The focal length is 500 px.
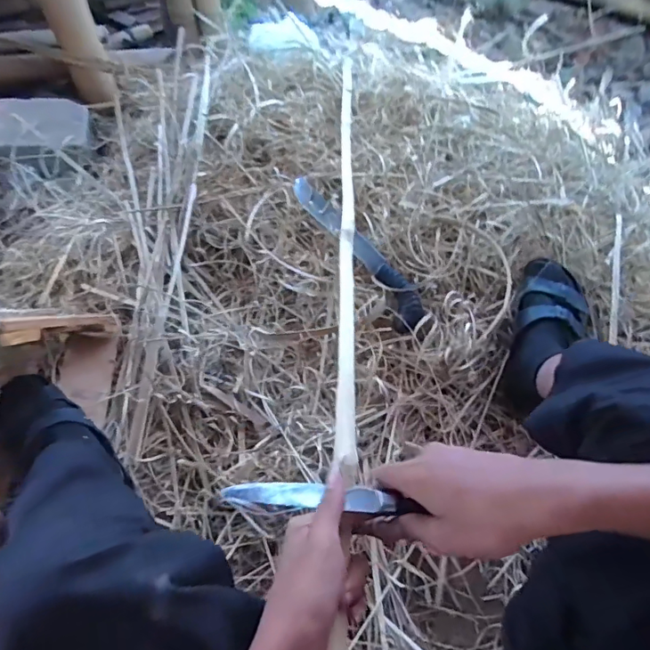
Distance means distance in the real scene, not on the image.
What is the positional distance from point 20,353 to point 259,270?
42.0cm

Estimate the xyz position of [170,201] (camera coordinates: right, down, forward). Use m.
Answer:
(-0.305, -0.243, 0.979)

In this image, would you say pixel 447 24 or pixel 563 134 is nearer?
pixel 563 134

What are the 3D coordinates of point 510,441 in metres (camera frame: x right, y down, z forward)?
(0.281, 0.176, 0.752)

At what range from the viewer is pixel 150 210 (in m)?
0.973

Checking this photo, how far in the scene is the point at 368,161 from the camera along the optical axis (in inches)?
38.41

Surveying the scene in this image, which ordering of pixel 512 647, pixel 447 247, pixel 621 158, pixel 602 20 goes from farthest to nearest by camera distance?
pixel 602 20 > pixel 621 158 > pixel 447 247 > pixel 512 647

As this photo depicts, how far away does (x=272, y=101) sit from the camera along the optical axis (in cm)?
107.8

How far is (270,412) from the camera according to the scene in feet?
2.493

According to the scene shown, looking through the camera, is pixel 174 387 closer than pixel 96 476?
No

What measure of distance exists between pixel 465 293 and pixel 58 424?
66.0 centimetres

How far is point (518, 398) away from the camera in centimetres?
76.1

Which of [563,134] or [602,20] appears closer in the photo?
[563,134]

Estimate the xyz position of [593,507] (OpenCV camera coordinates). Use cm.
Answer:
(15.5, 10.5, 28.6)

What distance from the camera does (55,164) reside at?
100.2cm

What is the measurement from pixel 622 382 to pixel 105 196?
96.2cm

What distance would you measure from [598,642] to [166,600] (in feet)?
1.003

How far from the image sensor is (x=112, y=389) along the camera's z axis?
80.5 cm

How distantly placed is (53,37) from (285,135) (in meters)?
0.667

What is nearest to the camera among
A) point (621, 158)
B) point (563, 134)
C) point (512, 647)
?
point (512, 647)

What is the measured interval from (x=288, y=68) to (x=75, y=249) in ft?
2.116

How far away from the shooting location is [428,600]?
2.209ft

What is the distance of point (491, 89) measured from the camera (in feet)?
4.007
